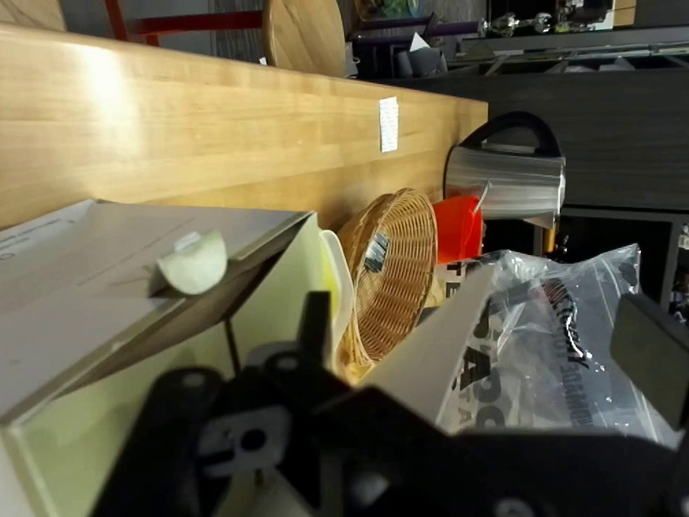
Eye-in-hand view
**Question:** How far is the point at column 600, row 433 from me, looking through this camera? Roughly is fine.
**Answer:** 9 cm

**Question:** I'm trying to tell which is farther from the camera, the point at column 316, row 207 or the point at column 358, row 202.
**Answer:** the point at column 358, row 202

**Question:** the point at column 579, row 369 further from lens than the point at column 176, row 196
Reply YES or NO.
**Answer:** YES

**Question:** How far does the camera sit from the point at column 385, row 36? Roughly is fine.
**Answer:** 210 cm

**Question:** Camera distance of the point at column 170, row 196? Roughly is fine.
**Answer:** 38 cm

